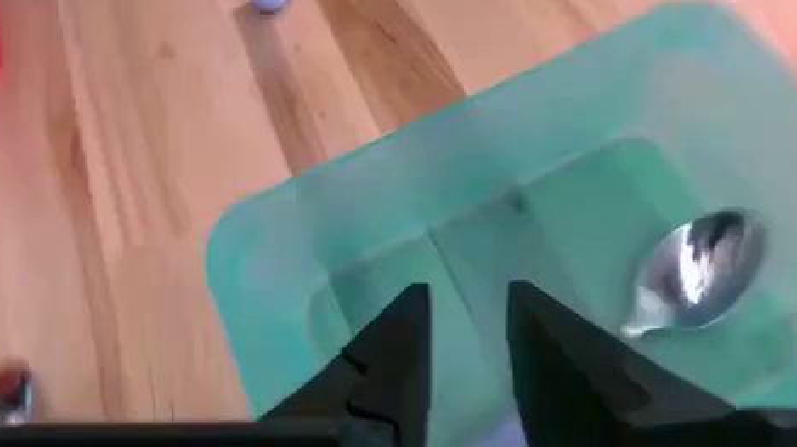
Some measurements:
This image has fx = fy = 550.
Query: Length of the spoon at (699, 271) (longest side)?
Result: 5.4 cm
